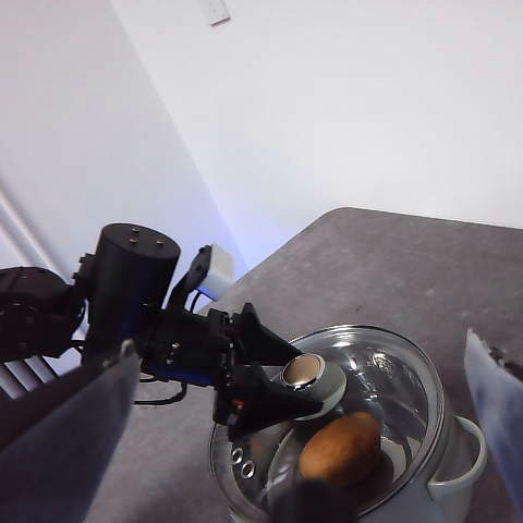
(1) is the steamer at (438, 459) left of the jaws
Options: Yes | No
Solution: No
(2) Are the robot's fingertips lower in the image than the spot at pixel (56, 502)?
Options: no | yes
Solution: no
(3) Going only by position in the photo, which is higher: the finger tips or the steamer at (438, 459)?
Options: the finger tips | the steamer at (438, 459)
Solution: the finger tips
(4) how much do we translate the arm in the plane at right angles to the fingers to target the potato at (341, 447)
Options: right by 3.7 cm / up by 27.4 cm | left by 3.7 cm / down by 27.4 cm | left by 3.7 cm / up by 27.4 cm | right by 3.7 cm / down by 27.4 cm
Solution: right by 3.7 cm / down by 27.4 cm
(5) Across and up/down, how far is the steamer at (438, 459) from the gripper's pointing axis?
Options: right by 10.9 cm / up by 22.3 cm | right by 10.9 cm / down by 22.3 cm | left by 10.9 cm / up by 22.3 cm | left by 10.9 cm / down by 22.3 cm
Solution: right by 10.9 cm / down by 22.3 cm
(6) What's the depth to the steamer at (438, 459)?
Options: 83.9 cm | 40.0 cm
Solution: 40.0 cm
